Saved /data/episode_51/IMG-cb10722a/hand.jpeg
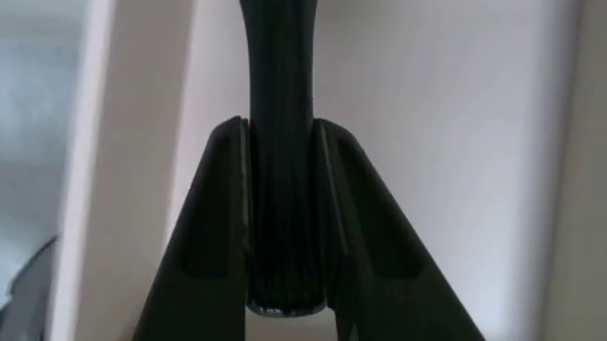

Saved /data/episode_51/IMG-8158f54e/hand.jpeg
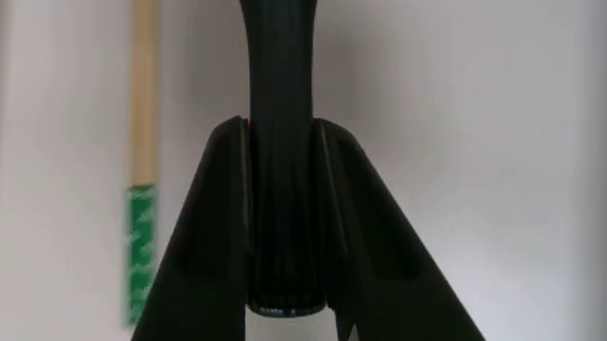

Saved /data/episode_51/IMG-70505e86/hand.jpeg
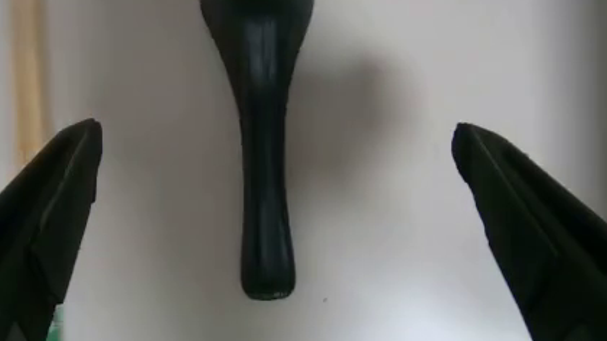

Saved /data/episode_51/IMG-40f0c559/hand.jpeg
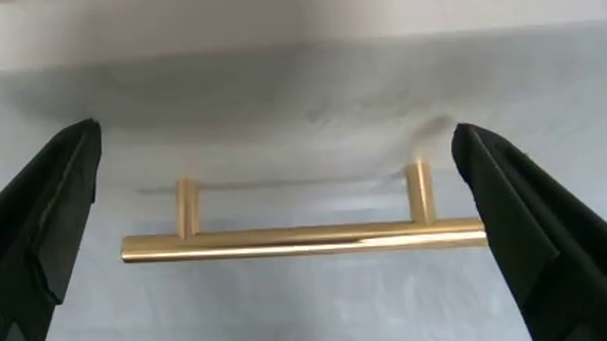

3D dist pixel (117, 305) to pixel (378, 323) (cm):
14
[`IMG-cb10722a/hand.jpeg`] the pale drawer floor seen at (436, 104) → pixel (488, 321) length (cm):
18
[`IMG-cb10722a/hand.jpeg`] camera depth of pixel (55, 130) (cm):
90
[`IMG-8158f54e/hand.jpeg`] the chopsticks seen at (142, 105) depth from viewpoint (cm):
24
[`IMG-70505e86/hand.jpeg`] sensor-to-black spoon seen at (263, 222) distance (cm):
19
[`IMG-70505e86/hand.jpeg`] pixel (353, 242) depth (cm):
20
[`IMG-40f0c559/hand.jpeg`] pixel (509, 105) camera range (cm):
14
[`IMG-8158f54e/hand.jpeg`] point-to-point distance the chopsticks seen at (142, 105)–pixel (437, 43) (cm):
15
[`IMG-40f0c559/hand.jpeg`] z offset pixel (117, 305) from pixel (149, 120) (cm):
12
